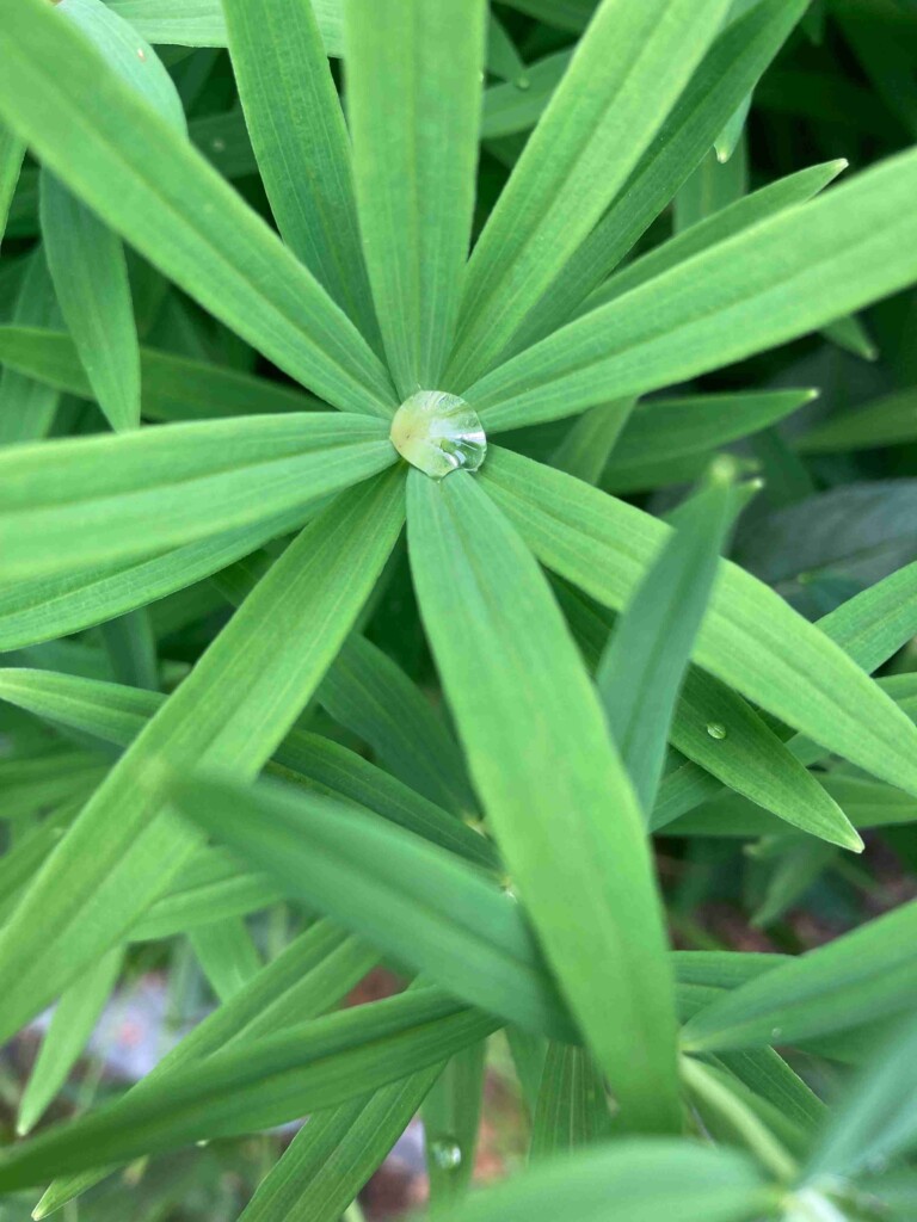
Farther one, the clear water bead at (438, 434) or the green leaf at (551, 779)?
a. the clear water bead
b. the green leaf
a
